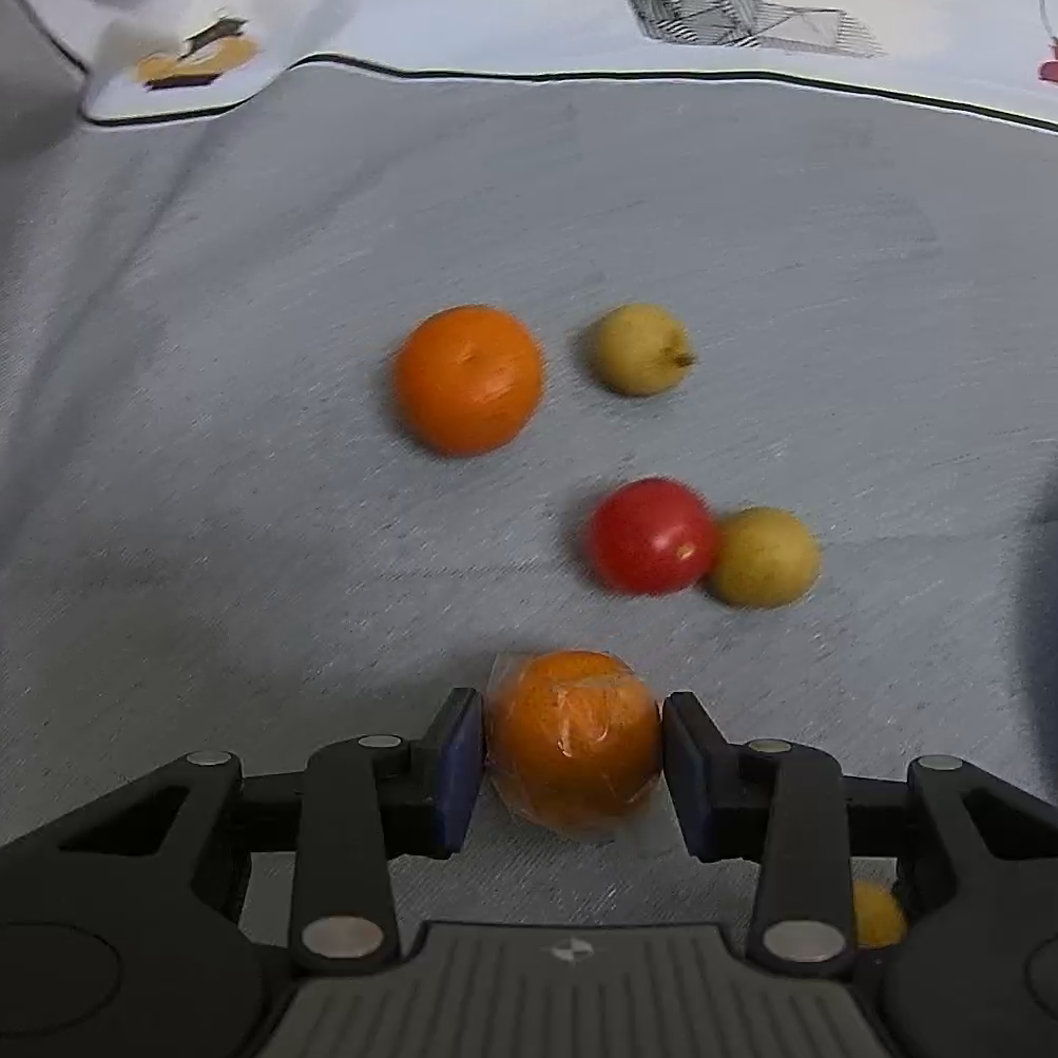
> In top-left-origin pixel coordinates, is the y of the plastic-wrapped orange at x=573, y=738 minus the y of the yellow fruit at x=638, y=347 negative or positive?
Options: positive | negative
positive
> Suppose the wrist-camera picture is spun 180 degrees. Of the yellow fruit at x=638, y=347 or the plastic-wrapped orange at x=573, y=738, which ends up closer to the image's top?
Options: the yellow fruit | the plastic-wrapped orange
the plastic-wrapped orange
